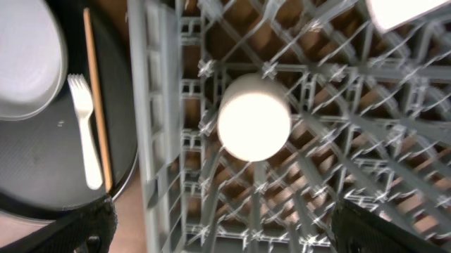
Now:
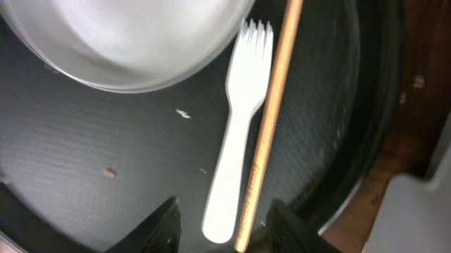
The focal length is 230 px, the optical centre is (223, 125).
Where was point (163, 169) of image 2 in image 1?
[60, 154]
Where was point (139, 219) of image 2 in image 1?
[57, 184]
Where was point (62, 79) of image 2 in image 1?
out of view
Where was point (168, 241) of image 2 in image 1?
on the gripper
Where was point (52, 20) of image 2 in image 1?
out of view
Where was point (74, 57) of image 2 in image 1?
out of view
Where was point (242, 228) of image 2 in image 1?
[107, 179]
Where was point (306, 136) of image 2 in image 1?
[123, 124]
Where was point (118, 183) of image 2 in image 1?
[40, 166]
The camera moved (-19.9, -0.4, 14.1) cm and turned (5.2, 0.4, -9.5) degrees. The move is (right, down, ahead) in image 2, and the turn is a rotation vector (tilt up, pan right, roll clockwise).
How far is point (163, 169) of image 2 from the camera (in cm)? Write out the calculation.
In image 1: (60, 154)
Lens distortion: small
Corrected for the turn = (60, 154) rotated by (-5.2, -0.4, 9.5) degrees = (52, 148)
Disparity in x = 52 - 163 = -111 px
Pixels from centre = 52 - 223 = -171 px
Depth = (focal length * move right - pixels from centre * move ahead) / disparity = (230 * (-19.9) - (-171) * 14.1) / (-111) = (-4577 - (-2411.1)) / (-111) = -2165.9 / (-111) = 19.5 cm
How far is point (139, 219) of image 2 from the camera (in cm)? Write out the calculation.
In image 1: (57, 184)
Lens distortion: small
Corrected for the turn = (57, 184) rotated by (-5.2, -0.4, 9.5) degrees = (41, 178)
Disparity in x = 41 - 139 = -98 px
Pixels from centre = 41 - 223 = -182 px
Depth = (focal length * move right - pixels from centre * move ahead) / disparity = (230 * (-19.9) - (-182) * 14.1) / (-98) = (-4577 - (-2566.2)) / (-98) = -2010.8 / (-98) = 20.5 cm
